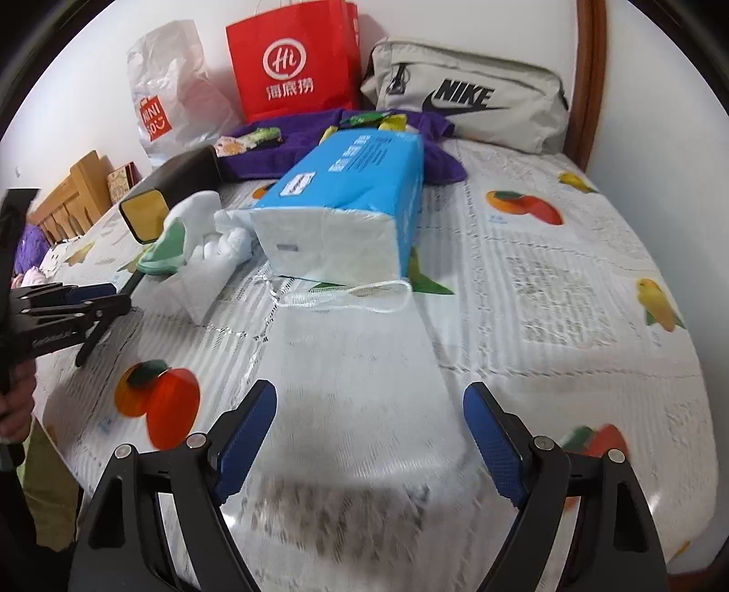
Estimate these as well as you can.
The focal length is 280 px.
Query: Camera distance of the spot at <561, 107>?
Result: From the lens, the spot at <561, 107> is about 0.324 m away.
Query: Please tell me whether the spot at <380, 339> or the spot at <365, 441> is farther from the camera.
Result: Of the spot at <380, 339> and the spot at <365, 441>, the more remote from the camera is the spot at <380, 339>.
Query: Quick one: depth of the spot at <408, 215>?
Result: The range from the camera to the spot at <408, 215> is 0.170 m.
Query: What's the distance from my viewpoint to the spot at <331, 347>?
Result: The spot at <331, 347> has a depth from the camera of 0.148 m.
Query: What's the camera depth reading for the spot at <224, 310>?
Result: From where the picture was taken, the spot at <224, 310> is about 0.168 m away.
Query: Quick one: depth of the spot at <351, 511>?
Result: In camera coordinates, the spot at <351, 511> has a depth of 0.094 m.
